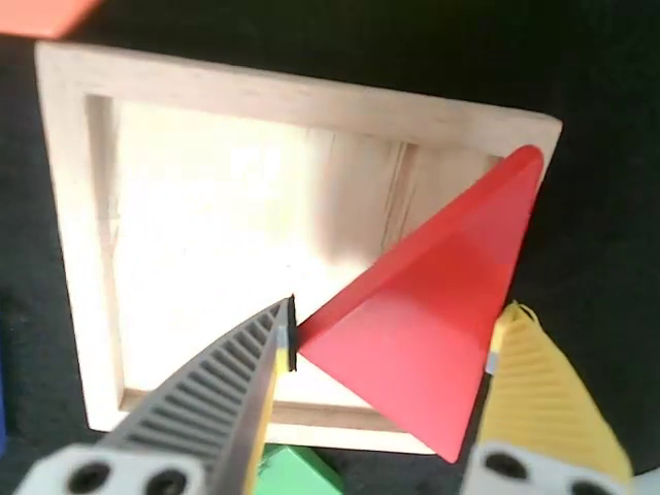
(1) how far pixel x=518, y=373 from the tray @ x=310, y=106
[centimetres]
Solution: ~7.5 cm
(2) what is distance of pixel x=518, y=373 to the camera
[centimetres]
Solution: I'd estimate 10.2 cm.
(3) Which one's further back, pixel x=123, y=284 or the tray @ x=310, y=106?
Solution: Pixel x=123, y=284 lies farther out.
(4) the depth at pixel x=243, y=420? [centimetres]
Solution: The depth is 8.8 cm.
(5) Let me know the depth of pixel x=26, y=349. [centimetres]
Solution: Estimated at 14.7 cm.
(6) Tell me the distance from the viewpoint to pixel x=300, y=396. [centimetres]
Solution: Its depth is about 15.6 cm.
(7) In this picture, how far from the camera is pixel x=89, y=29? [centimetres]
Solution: 10.4 cm.
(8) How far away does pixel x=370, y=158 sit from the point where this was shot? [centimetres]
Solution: The camera is 11.9 cm from pixel x=370, y=158.
